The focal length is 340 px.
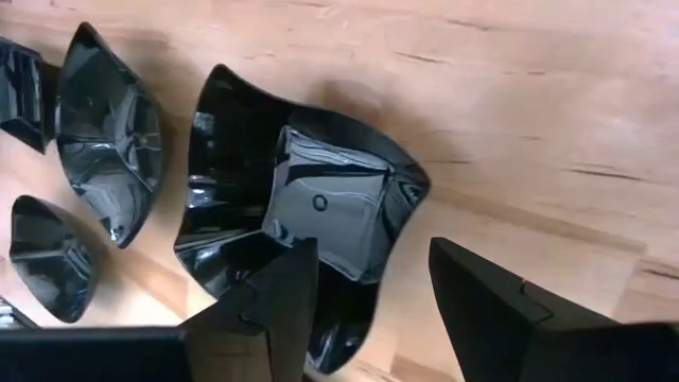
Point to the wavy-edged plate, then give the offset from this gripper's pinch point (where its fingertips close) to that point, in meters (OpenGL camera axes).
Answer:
(292, 207), offset (-0.029, 0.013, -0.012)

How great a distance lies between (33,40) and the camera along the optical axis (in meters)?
0.222

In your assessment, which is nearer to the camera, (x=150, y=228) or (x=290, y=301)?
(x=290, y=301)

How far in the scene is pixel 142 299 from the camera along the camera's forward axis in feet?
0.751

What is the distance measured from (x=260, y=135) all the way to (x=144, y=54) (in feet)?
0.344

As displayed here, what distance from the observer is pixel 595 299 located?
10.5cm

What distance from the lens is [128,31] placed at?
17.8 cm

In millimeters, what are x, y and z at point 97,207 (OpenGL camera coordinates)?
(-134, -9, -182)

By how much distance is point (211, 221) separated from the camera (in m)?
0.134

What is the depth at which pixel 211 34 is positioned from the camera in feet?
0.503

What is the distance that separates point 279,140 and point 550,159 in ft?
0.284

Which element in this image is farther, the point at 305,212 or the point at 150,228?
the point at 150,228

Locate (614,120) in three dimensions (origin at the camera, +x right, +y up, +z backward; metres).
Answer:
(0.074, 0.020, -0.094)

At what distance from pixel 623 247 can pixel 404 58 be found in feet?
0.290

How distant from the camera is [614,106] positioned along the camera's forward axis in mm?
93

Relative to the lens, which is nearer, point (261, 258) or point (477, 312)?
point (477, 312)

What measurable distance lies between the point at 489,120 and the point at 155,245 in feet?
0.649

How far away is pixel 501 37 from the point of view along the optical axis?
4.03 inches
